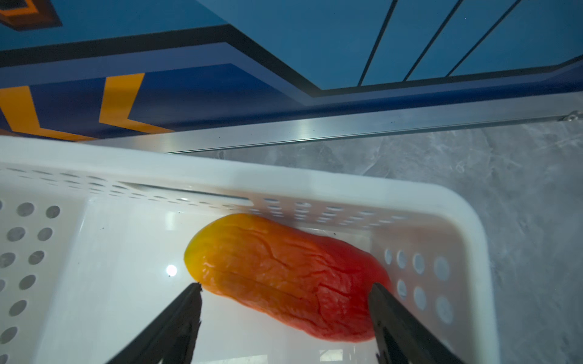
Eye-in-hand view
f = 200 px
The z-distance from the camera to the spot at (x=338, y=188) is 8.6 cm.
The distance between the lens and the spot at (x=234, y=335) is 14.4 cm.
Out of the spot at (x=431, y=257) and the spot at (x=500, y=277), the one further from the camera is the spot at (x=500, y=277).
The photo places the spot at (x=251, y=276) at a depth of 11.2 cm.
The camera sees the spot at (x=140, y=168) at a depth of 9.1 cm.
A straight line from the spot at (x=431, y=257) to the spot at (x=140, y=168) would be 13.9 cm long.
